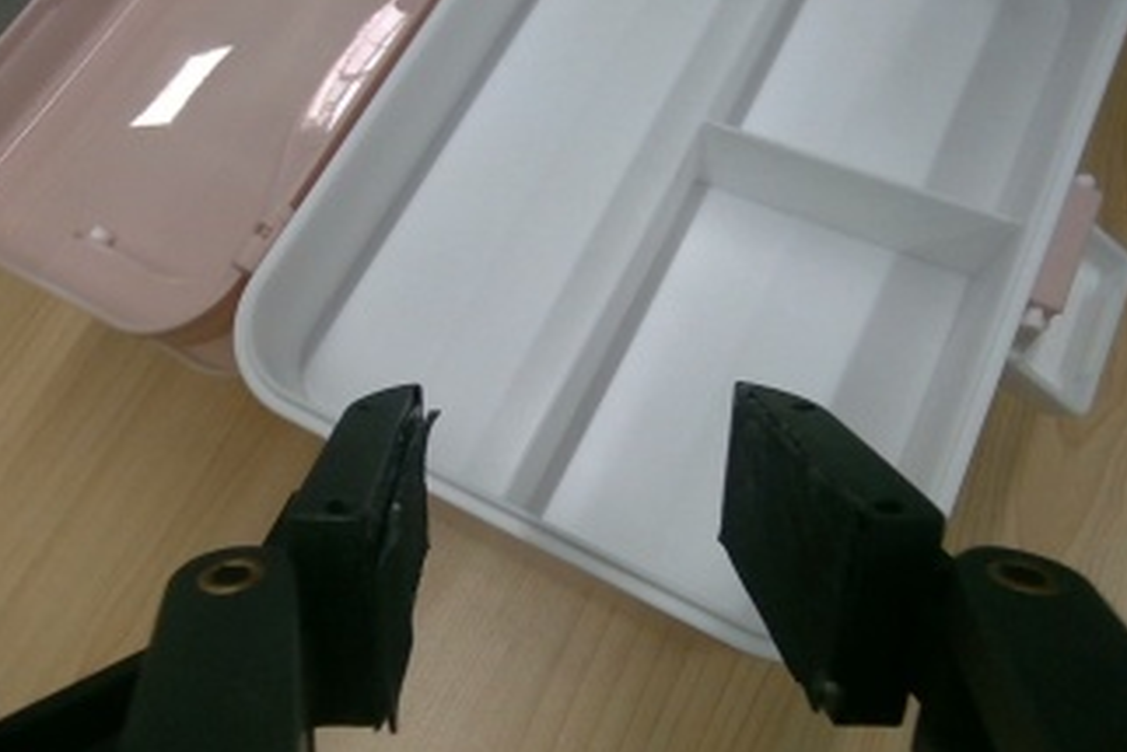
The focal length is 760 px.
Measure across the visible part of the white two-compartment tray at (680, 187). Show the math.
Actual size ≈ 16.2 cm
Edge pixels: (373, 104), (1009, 342)
Apparent size = √((1009 − 373)² + (342 − 104)²) = 679 px
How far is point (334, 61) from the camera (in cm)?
25.3
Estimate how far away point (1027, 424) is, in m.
0.273
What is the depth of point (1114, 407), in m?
0.271
